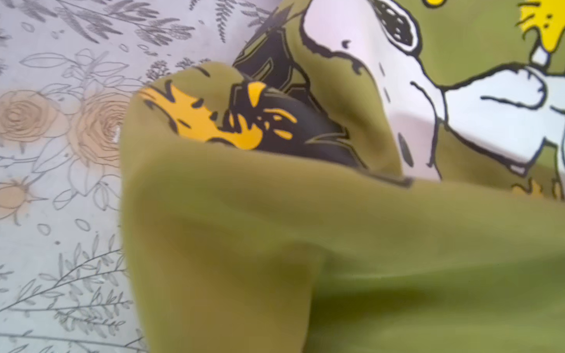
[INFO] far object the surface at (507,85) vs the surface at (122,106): surface at (507,85)
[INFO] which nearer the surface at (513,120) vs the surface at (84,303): surface at (84,303)
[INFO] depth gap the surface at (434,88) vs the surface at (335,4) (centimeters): 2.7
